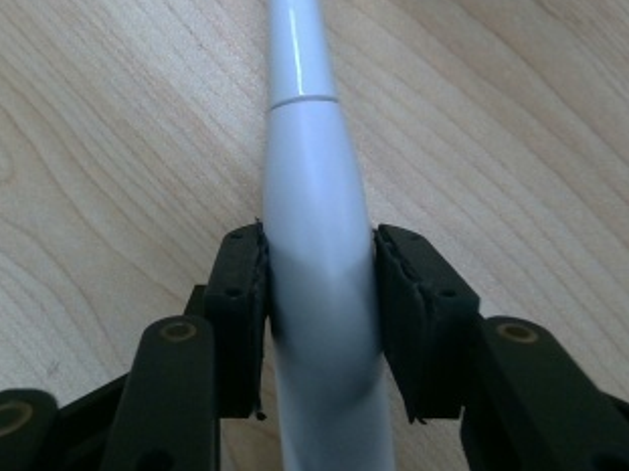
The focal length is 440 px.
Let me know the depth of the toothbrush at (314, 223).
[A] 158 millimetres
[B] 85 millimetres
B
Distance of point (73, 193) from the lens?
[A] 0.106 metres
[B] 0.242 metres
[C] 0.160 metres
A
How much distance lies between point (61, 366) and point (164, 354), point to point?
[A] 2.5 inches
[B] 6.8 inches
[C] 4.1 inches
A
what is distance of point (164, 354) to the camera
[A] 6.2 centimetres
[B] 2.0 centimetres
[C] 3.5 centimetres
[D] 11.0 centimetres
A
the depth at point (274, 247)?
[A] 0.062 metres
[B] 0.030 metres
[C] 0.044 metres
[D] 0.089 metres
D
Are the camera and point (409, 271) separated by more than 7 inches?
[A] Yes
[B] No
B
